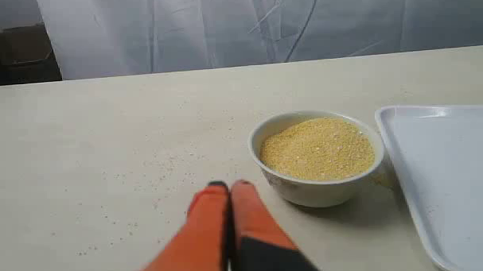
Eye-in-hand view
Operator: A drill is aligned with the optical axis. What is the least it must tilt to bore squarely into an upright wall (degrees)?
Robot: 33 deg
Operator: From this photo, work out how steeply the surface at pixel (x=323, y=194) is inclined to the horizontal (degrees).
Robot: 72 deg
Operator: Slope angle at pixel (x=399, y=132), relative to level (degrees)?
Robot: 0 deg
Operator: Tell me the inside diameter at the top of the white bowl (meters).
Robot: 0.12 metres
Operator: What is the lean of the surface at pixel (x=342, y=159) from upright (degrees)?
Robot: 86 deg
